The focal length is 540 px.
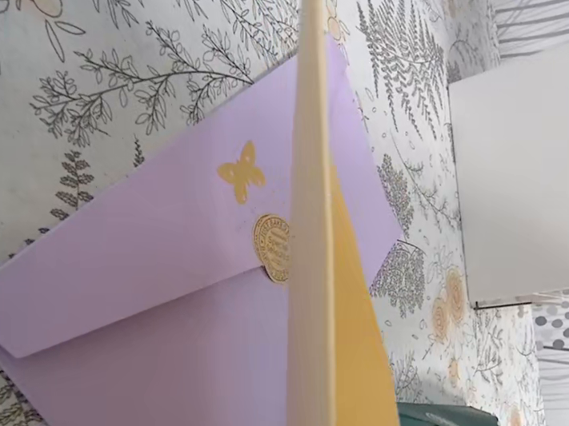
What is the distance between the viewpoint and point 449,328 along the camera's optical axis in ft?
1.231

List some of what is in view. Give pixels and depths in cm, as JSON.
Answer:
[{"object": "purple envelope", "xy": [142, 348], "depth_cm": 15.7}]

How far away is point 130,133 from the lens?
0.172m

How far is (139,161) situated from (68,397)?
0.229 feet

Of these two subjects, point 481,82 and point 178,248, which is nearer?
point 178,248

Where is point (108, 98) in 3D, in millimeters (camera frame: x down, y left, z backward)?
(-29, 50, -168)

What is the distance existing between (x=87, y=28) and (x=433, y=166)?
28.5 cm

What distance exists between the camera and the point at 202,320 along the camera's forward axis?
0.178 m

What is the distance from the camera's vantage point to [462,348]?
39.3 cm

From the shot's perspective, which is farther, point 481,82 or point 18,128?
point 481,82

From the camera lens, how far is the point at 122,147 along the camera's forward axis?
168 mm

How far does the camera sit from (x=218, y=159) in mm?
202

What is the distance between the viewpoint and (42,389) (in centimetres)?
12.9

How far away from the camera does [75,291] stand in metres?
0.144

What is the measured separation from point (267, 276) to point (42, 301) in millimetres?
93

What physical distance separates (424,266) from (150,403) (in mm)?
243

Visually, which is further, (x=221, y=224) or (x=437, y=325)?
(x=437, y=325)

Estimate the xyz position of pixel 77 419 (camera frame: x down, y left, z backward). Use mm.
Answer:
(50, 53, -135)
